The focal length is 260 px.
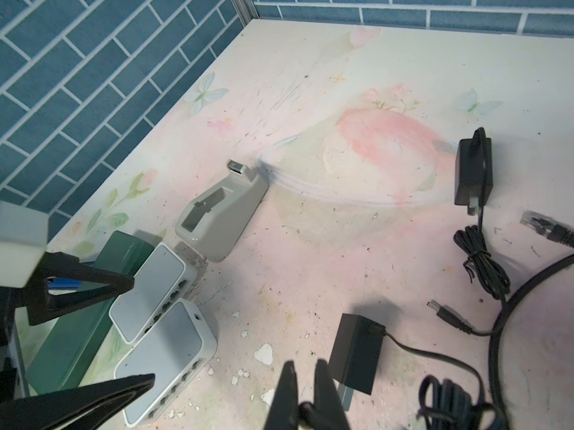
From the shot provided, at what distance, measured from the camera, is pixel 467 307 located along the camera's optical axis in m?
0.208

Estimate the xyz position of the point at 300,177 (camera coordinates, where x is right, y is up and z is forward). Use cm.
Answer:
(2.0, 4.6, 34.8)

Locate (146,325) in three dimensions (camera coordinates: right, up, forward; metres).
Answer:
(-0.160, -0.120, 0.309)

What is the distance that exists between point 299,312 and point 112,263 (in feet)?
0.903

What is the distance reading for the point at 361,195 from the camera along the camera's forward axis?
298 mm

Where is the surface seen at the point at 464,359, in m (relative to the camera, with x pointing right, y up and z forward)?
(0.140, -0.106, 0.194)

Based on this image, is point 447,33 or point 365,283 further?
point 447,33

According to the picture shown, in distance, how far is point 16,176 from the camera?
50.7 centimetres

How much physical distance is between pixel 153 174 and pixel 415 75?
44.9 cm

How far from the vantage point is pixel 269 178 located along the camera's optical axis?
368mm

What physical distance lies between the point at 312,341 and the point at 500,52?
388 mm

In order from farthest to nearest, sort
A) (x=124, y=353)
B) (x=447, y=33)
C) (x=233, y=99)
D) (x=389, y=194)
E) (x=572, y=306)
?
(x=233, y=99)
(x=447, y=33)
(x=124, y=353)
(x=389, y=194)
(x=572, y=306)

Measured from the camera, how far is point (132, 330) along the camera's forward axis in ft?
1.021

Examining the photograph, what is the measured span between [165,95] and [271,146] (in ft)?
1.221

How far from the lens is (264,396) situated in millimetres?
241

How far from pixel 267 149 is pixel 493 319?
327mm

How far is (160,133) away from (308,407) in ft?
1.907

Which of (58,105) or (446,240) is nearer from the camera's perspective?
(446,240)

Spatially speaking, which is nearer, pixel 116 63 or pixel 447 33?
pixel 447 33

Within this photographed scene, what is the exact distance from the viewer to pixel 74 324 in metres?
0.350

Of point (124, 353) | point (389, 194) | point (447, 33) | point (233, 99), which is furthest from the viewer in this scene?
point (233, 99)

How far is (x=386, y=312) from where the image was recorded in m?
0.232

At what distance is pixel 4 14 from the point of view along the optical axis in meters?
0.434
